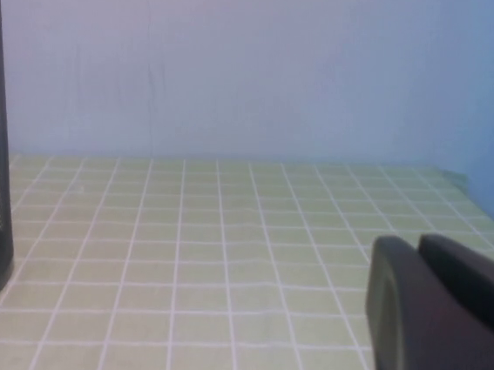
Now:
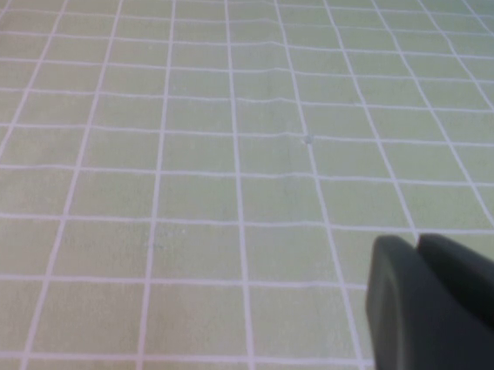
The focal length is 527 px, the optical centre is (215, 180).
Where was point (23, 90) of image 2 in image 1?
[37, 343]
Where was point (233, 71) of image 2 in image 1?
[231, 314]
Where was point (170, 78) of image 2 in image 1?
[174, 323]
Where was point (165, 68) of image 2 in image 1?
[170, 312]
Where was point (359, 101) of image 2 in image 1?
[351, 342]
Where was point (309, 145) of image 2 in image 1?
out of view
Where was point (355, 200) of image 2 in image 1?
out of view
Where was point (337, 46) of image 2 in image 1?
[326, 284]
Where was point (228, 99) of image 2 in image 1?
[228, 344]
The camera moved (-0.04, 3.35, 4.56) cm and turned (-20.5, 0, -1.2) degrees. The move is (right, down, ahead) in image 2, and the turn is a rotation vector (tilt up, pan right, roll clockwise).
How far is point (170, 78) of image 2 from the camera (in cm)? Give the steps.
Match in image 1: (174, 323)
Lens distortion: small
Corrected for the turn = (174, 323) rotated by (20.5, 0, 1.2) degrees = (174, 130)
Shift in y = 130 - 78 = 52 px
Pixels from centre = 130 - 180 = -50 px
Depth = (focal length × move down - pixels from centre × move ahead) / shift = (527 × 3.35 - (-50) × 4.56) / 52 = (1765.45 - (-228)) / 52 = 1993.45 / 52 = 38.3 cm
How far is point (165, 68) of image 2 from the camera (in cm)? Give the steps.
Match in image 1: (170, 312)
Lens distortion: small
Corrected for the turn = (170, 312) rotated by (20.5, 0, 1.2) degrees = (170, 120)
Shift in y = 120 - 68 = 52 px
Pixels from centre = 120 - 180 = -60 px
Depth = (focal length × move down - pixels from centre × move ahead) / shift = (527 × 3.35 - (-60) × 4.56) / 52 = (1765.45 - (-273.6)) / 52 = 2039.05 / 52 = 39.2 cm
